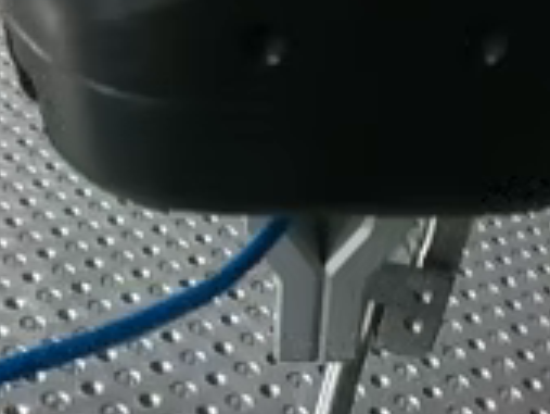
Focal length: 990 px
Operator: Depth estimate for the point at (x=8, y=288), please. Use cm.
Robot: 37.5 cm
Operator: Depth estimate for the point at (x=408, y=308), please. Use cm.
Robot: 19.2 cm
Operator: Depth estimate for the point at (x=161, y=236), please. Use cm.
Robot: 43.4 cm
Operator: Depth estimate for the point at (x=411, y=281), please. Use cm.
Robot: 18.9 cm
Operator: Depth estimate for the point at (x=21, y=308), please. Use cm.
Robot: 36.5 cm
